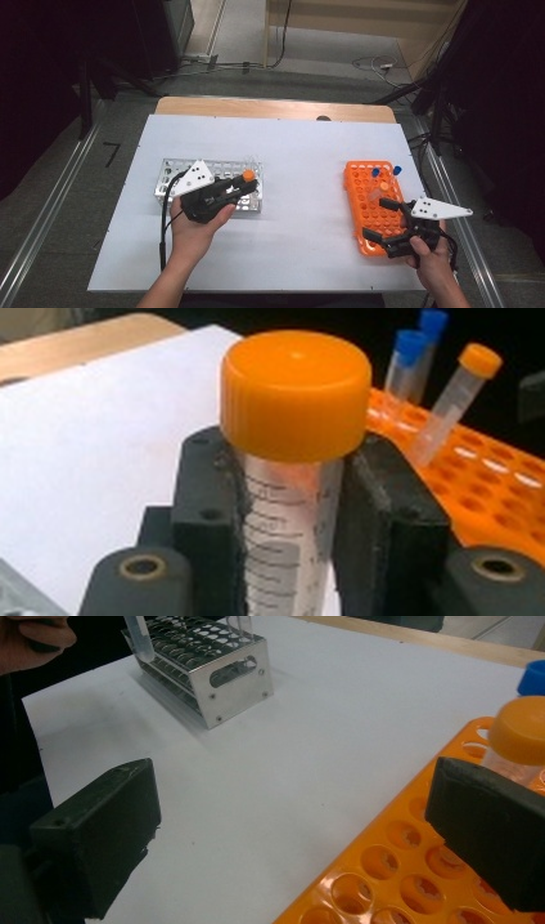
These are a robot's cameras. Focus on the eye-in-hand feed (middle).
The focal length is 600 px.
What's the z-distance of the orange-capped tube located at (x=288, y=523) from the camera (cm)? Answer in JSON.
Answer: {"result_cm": 9.2}
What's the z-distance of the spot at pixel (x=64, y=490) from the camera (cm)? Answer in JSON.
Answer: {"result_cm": 36.7}
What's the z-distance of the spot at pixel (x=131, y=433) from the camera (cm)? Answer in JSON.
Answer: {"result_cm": 44.1}
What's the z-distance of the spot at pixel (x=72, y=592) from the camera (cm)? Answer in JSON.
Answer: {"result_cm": 29.9}
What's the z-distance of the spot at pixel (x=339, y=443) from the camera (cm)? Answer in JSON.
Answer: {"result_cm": 8.9}
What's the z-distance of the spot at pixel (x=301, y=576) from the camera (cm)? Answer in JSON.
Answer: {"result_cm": 9.7}
